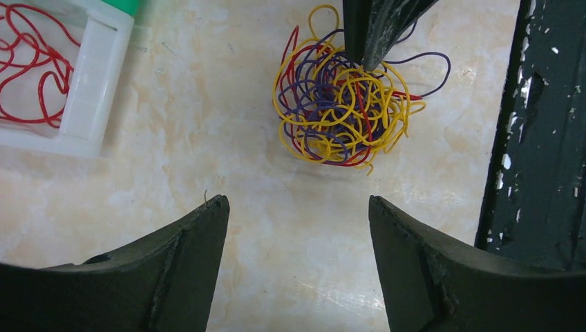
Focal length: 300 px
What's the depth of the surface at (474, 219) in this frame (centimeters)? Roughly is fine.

about 24 centimeters

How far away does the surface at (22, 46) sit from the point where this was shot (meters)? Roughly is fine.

about 0.28 meters

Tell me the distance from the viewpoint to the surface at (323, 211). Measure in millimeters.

about 252 millimeters

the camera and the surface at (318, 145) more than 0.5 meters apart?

no

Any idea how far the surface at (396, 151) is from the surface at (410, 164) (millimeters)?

about 16 millimeters

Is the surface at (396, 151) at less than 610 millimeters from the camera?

yes

